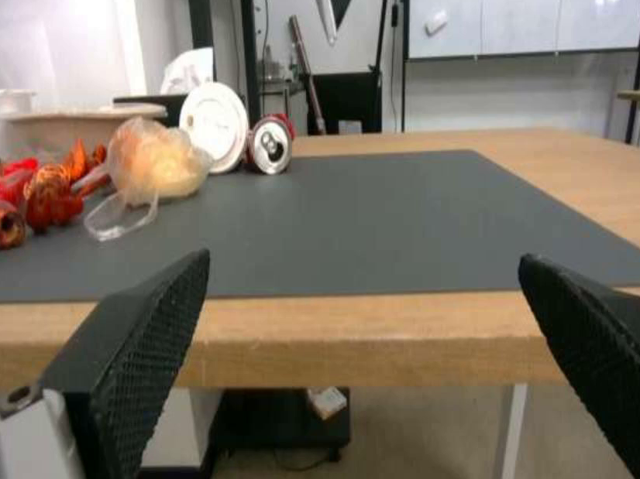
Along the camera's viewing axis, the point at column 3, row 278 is 26 centimeters out.
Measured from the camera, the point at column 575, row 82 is 273 centimeters away.
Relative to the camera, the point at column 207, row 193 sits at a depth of 42 centimeters.
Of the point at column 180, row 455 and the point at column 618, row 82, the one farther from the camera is the point at column 618, row 82.
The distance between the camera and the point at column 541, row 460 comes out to 106 centimeters.
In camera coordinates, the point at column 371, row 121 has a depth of 275 centimeters.
